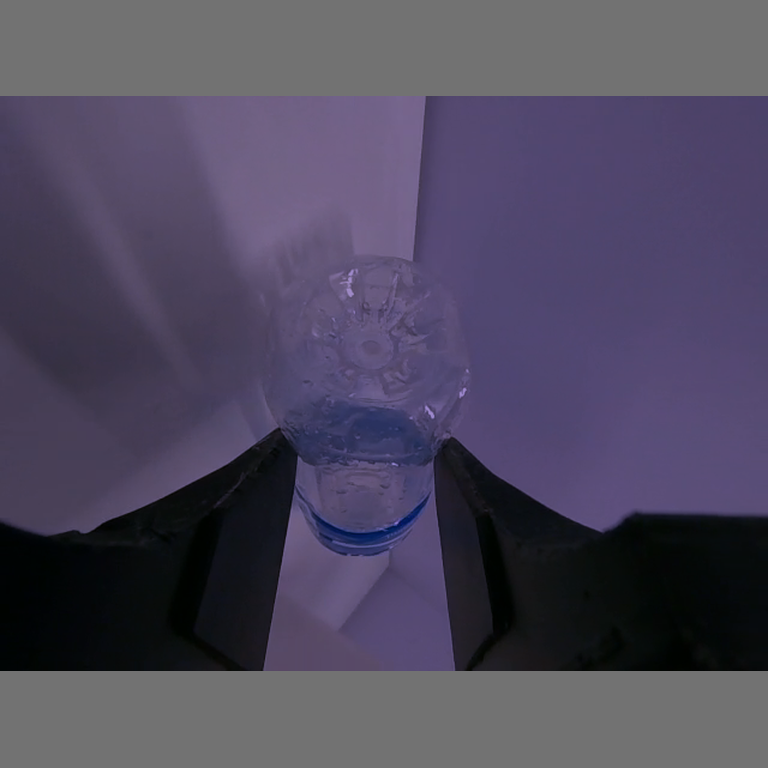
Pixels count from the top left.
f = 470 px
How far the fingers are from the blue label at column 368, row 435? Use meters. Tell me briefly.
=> Distance is 0.020 metres.
